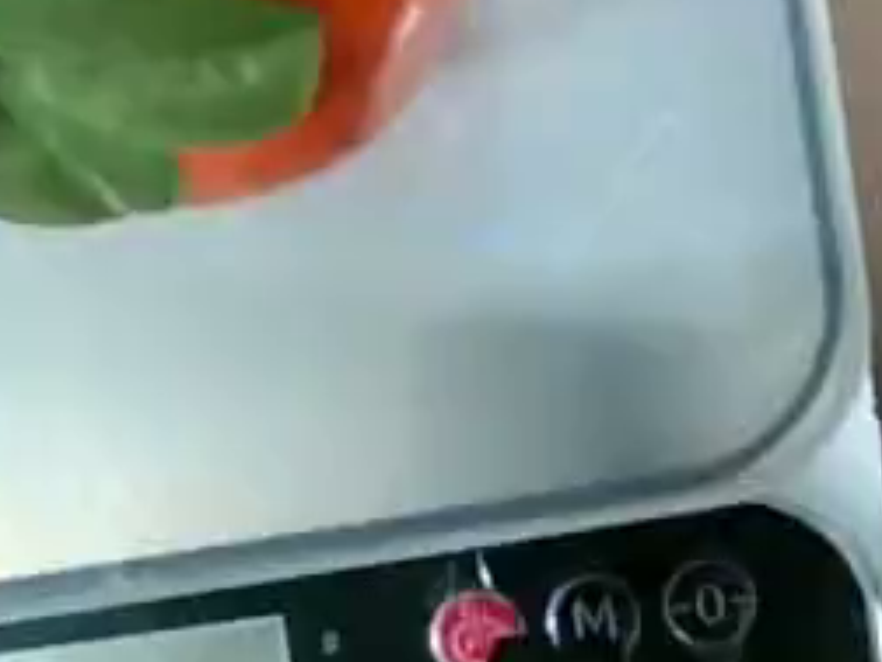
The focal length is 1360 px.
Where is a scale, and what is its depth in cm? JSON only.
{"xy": [40, 541], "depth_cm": 15.2}
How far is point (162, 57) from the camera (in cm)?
9.0
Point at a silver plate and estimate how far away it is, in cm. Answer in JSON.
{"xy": [568, 306], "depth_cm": 15.6}
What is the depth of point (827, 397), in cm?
15.6
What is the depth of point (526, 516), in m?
0.157
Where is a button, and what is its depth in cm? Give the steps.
Location: (708, 600)
Endpoints: (663, 605), (757, 605)
Span in the image = 757 - 663 = 94 px
Actual span ≈ 1.2 cm
Distance = focal length * actual span / span in the image = 1360 * 1.2 / 94 = 17.4 cm
